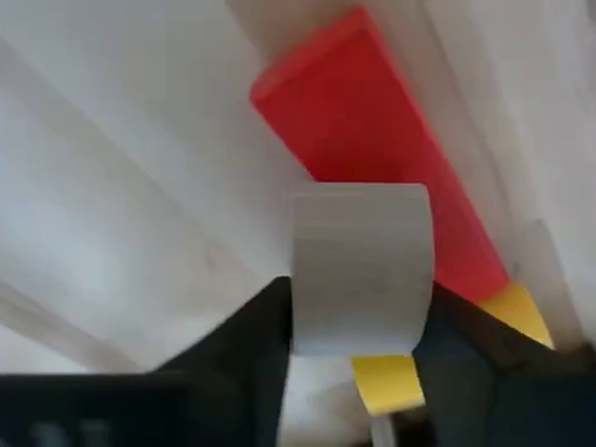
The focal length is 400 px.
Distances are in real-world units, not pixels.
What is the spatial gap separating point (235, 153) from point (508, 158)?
0.080 meters

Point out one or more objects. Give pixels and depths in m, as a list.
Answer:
- red block (366, 163): 0.101 m
- pale block (360, 262): 0.086 m

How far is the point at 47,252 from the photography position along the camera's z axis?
0.131 meters

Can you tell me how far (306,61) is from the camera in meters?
0.087

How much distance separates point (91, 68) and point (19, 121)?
2.5 cm

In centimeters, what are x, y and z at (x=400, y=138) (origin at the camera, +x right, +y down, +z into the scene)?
(2.5, -2.1, 9.8)

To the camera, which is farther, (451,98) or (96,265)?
(96,265)

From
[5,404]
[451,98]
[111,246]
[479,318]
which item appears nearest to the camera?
[5,404]

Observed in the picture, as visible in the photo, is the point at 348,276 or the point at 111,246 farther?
the point at 111,246

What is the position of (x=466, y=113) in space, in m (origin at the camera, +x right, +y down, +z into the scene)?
(0.046, -0.030, 0.108)

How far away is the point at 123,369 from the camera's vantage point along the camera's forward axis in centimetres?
17.3

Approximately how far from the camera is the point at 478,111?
0.108 m

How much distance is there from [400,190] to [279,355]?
0.151ft

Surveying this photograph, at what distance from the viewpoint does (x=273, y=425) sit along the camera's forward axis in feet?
0.277

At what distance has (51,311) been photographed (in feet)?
0.487

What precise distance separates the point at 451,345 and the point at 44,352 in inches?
6.31

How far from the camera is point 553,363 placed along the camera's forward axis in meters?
0.060

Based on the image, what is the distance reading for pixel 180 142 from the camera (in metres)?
0.110
